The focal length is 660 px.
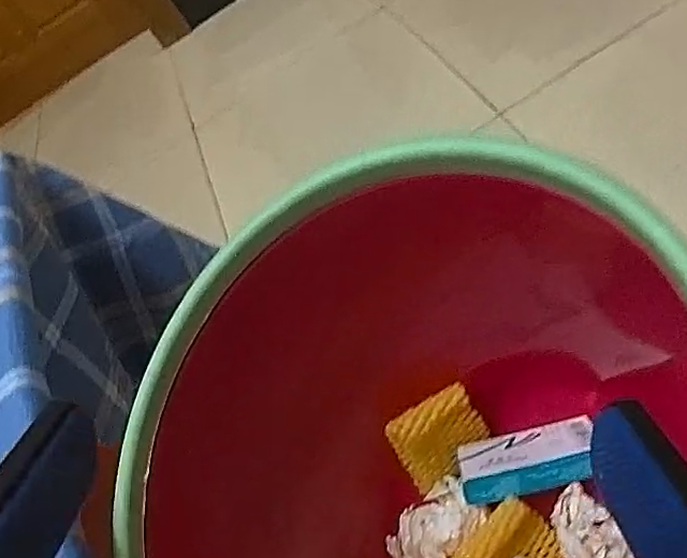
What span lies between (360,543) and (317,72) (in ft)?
3.64

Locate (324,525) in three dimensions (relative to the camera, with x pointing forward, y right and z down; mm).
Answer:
(372, -11, 146)

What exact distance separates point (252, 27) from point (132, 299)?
1.21 meters

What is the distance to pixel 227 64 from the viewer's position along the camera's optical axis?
1.51 metres

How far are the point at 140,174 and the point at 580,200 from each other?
4.320ft

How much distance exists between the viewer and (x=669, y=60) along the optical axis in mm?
926

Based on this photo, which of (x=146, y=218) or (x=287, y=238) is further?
(x=146, y=218)

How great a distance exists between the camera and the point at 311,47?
1390mm

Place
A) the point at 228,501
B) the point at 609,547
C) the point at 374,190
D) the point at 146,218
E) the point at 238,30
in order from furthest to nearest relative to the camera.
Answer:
the point at 238,30 → the point at 146,218 → the point at 609,547 → the point at 228,501 → the point at 374,190

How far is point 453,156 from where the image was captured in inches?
9.87

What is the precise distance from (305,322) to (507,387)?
0.16 meters

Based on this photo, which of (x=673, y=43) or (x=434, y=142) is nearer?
(x=434, y=142)

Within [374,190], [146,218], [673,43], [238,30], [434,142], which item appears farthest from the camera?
[238,30]

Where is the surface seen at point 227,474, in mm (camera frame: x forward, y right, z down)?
(310, -56, 96)

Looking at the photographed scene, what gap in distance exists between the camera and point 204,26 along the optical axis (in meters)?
1.70

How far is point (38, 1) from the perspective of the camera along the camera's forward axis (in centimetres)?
173.3

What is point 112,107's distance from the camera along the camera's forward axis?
5.473 feet

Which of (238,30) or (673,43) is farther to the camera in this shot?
(238,30)

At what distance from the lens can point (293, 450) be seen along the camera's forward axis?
35.1 centimetres

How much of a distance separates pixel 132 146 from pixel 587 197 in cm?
143.8

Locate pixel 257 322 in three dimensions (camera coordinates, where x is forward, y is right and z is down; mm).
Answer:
(308, -40, 21)

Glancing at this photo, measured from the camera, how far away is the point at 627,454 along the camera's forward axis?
0.10 metres

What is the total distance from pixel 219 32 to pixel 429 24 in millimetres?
648
